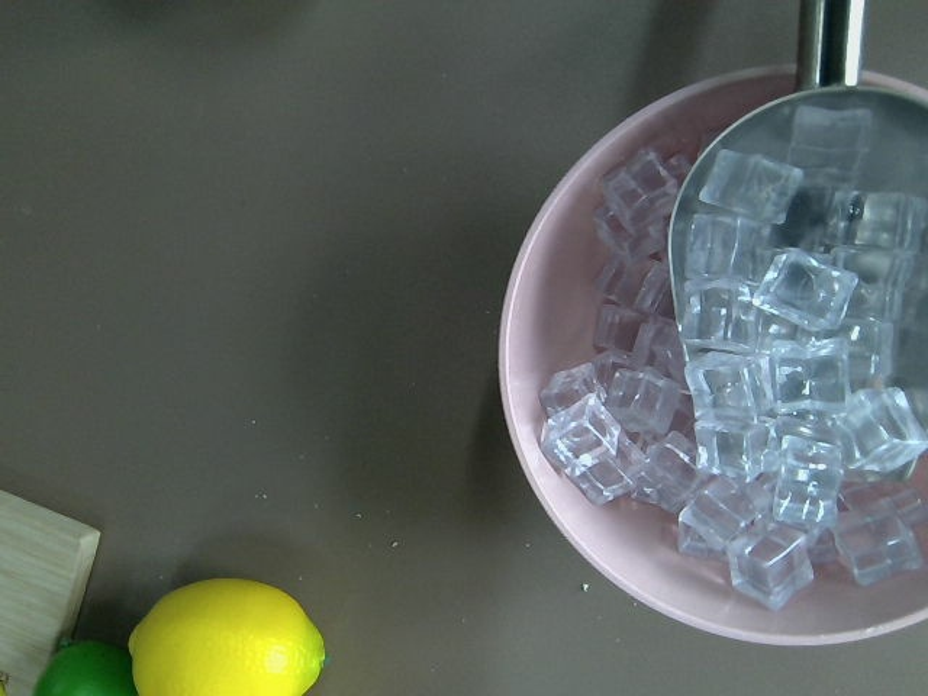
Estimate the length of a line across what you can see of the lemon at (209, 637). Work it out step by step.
Actual size ≈ 8.9 cm
Edge pixels: (131, 637), (321, 637)
Size in the image = 321 - 131 = 190 px
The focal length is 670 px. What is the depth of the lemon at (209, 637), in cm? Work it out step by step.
Distance from the camera = focal length · actual size / size in the image = 670 · 8.9 / 190 = 31.4 cm
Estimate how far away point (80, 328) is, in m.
0.369
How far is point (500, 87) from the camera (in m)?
0.340
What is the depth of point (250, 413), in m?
0.360
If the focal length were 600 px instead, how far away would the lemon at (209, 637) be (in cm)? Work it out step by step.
Distance from the camera = focal length · actual size / size in the image = 600 · 8.9 / 190 = 28.1 cm
